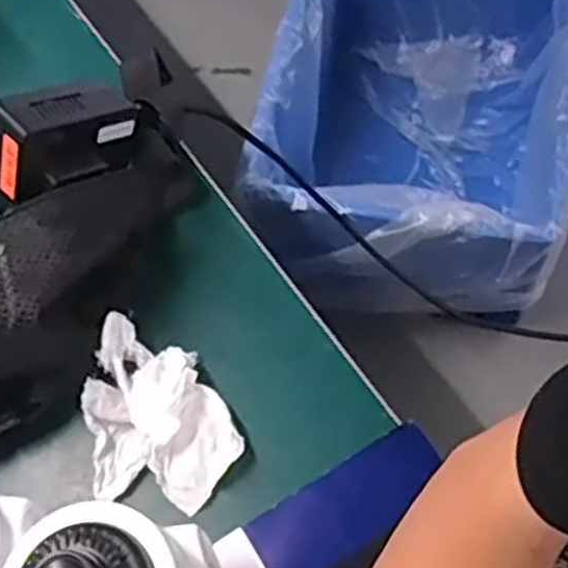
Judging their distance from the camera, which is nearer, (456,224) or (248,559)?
(248,559)

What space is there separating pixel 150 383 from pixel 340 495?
0.393 feet

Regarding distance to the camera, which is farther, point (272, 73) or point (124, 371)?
point (272, 73)

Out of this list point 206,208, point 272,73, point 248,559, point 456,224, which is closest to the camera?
point 248,559

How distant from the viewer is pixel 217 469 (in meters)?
0.441

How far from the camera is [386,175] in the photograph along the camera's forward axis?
1396 millimetres

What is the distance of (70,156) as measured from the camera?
18.19 inches

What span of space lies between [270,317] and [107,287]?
3.82 inches

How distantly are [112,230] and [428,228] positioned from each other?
63.5 cm

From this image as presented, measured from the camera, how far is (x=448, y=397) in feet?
4.100

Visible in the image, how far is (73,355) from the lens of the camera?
1.515 ft

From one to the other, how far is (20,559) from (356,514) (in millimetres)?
171

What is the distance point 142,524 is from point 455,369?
97.5 cm

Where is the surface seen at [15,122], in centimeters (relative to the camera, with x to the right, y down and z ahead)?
(-13.9, -8.4, 44.3)

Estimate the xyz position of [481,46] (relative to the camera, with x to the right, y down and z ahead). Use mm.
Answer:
(349, -418, 1466)

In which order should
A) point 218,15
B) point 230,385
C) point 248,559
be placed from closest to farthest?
point 248,559
point 230,385
point 218,15

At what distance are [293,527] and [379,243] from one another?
2.190 ft

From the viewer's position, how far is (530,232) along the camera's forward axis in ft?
3.347

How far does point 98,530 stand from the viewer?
34.3cm

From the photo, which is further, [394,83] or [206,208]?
[394,83]

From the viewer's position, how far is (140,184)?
1.639ft

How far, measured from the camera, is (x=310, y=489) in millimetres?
444

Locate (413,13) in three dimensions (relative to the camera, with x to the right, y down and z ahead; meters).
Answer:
(0.225, -0.467, 1.445)
